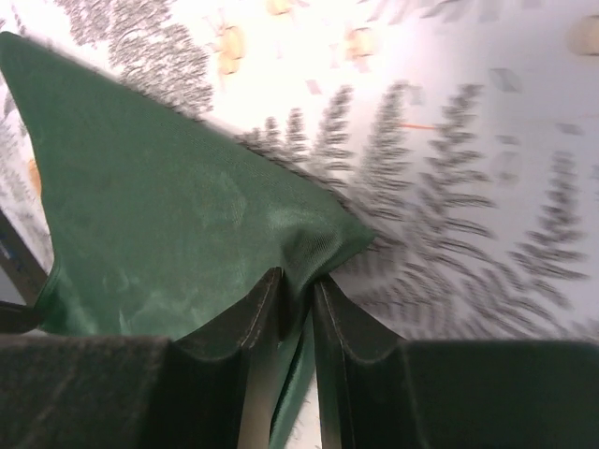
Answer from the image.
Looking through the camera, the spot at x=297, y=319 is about 14.3 cm away.
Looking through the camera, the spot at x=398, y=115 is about 11.0 cm away.
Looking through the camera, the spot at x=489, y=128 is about 9.8 cm away.
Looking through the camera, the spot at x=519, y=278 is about 10.7 cm away.
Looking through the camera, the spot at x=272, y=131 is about 13.8 cm away.
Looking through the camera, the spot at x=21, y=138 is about 27.0 cm away.
